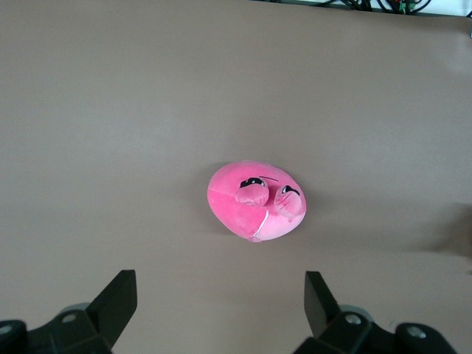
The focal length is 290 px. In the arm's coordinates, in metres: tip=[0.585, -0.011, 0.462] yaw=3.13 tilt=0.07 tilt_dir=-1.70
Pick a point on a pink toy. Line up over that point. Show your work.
Pink toy: pixel (254, 198)
Spot straight below the gripper: (231, 210)
Error right in the image ≈ 0.037 m
Error up in the image ≈ 0.027 m
Image right, in the arm's axes = (cos(yaw), sin(yaw)) = (cos(3.13), sin(3.13)) = (-1.000, 0.012)
Image up, in the arm's axes = (-sin(yaw), cos(yaw)) = (-0.012, -1.000)
Move = error right · image right + error up · image up = 0.037 · (-1.000, 0.012) + 0.027 · (-0.012, -1.000) = (-0.037, -0.027) m
New position = tip + move = (0.585, -0.011) + (-0.037, -0.027) = (0.548, -0.038) m
Length of the move = √((-0.037)² + (-0.027)²) = 0.046 m
Lined up to begin with (within 0.02 m)? 0.046 ≥ 0.02, so no
